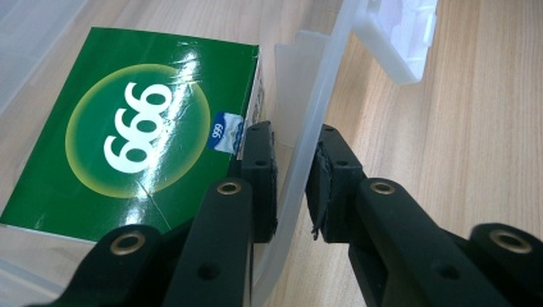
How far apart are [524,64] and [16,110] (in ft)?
1.20

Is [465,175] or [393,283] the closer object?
[393,283]

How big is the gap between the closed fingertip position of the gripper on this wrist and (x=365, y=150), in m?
0.09

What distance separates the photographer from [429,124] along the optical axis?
184 millimetres

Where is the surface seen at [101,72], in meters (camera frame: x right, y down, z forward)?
(-0.068, -0.033, 0.110)

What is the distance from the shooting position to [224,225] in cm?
6.2

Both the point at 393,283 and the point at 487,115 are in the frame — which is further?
the point at 487,115

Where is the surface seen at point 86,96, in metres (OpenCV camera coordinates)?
(-0.072, -0.022, 0.107)

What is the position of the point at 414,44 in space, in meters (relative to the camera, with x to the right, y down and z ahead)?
(0.066, -0.051, 0.128)

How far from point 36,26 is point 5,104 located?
0.07m

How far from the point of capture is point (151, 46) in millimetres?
113

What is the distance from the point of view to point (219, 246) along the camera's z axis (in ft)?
0.18

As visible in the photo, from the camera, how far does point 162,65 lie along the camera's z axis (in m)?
0.11

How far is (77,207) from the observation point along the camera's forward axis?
3.66 inches

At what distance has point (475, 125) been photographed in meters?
0.18

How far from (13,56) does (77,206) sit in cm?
20.3

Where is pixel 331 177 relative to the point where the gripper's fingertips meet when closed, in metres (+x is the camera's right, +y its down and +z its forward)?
(0.008, 0.005, -0.030)

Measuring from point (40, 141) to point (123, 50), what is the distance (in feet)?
0.15

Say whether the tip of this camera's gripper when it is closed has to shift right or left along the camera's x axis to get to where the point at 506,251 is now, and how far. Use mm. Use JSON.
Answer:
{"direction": "right", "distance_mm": 38}

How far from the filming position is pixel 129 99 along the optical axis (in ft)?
0.35

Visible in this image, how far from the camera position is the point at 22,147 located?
0.614 ft

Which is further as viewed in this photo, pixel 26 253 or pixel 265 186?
pixel 26 253

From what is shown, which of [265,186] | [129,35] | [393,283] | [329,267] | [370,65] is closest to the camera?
[393,283]

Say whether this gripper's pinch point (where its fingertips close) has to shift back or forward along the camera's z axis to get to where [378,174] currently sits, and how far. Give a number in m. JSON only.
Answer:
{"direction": "forward", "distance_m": 0.062}

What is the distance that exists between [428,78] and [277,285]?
0.565 ft

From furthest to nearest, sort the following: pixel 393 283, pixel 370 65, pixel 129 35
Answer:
pixel 370 65
pixel 129 35
pixel 393 283

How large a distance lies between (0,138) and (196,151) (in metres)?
0.18
